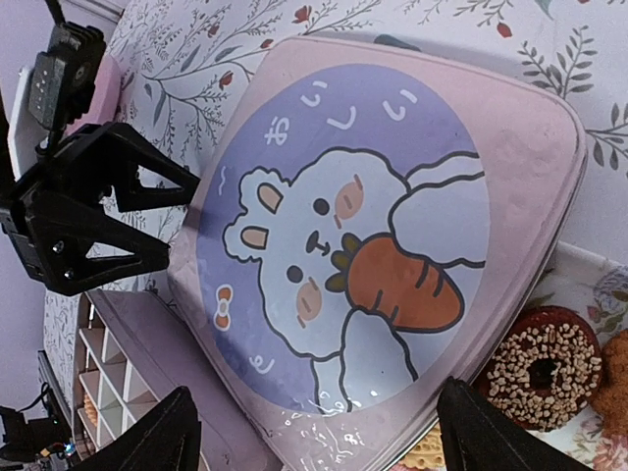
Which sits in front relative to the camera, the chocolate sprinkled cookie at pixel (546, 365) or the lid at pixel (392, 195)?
The chocolate sprinkled cookie is nearer the lens.
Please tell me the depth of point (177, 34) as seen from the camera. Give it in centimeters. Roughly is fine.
Roughly 29 cm.
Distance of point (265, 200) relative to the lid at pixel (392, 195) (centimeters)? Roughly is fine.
That's roughly 7 cm.
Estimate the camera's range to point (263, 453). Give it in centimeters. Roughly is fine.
It's about 14 cm away.
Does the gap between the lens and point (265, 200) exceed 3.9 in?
yes
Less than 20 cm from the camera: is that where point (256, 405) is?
yes
